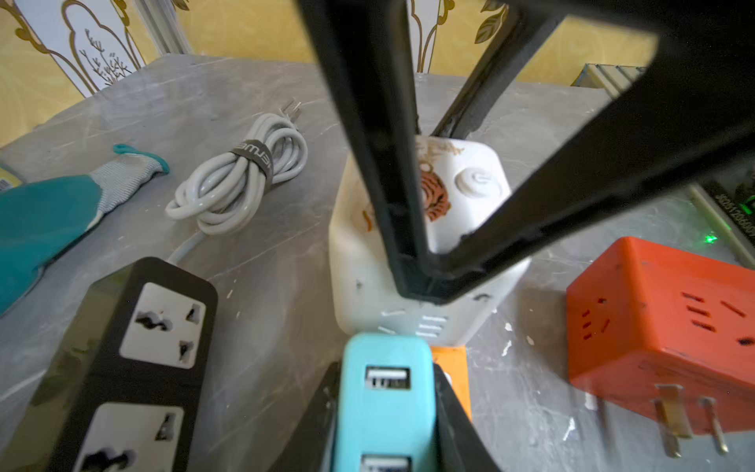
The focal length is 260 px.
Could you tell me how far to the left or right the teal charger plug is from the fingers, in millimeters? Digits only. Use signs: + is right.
+2

